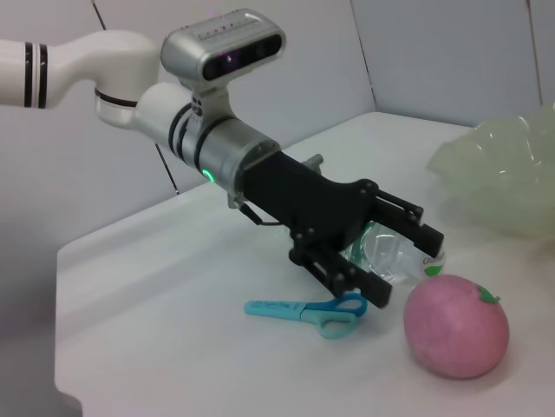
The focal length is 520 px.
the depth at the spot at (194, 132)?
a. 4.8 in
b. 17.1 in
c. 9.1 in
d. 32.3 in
b.
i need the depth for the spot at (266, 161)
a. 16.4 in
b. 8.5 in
a.
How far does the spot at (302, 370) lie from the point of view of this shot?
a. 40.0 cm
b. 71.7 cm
a.
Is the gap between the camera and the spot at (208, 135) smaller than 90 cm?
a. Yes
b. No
a.
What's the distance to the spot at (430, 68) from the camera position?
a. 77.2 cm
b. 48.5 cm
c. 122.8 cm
a.
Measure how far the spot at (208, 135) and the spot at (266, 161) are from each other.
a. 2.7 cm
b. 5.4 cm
b.
